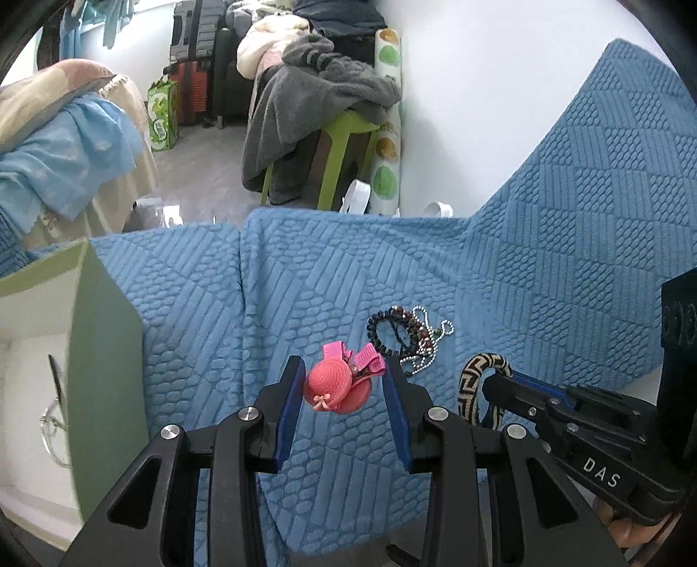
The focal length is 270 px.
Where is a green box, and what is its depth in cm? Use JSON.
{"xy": [163, 95], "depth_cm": 76.6}
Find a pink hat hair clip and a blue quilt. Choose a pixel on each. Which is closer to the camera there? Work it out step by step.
Pink hat hair clip: at (337, 384), depth ~ 10.7 cm
Blue quilt: at (553, 278), depth ~ 28.3 cm
Compare the depths: 10.7 < 28.3
Closer: pink hat hair clip
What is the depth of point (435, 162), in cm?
63.3
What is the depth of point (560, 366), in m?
0.261
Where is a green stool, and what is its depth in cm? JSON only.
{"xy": [349, 123], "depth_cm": 56.3}
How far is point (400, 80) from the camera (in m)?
0.692
